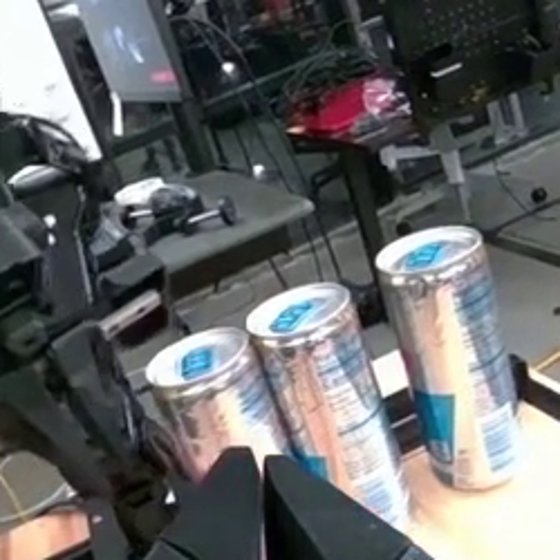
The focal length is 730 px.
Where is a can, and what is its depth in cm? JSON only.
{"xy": [433, 267], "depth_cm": 34.6}
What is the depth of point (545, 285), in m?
2.54
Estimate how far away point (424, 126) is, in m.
2.22
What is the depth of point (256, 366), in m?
0.34
